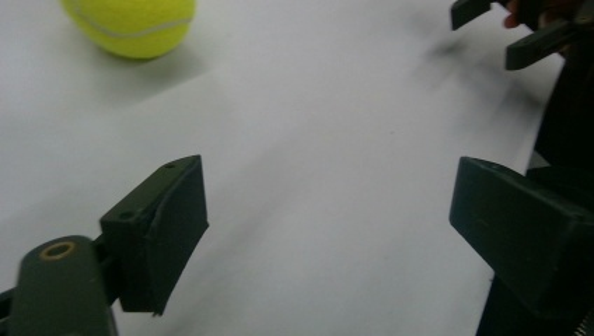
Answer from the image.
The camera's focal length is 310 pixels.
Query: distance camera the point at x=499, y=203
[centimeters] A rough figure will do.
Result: 8 centimeters
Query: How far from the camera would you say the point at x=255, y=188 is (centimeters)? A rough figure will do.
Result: 17 centimeters
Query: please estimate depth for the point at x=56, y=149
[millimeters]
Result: 147 millimeters
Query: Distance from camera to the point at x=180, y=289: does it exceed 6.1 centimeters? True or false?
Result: true
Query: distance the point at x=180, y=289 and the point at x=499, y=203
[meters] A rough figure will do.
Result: 0.13 meters
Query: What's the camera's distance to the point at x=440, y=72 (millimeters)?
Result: 298 millimeters
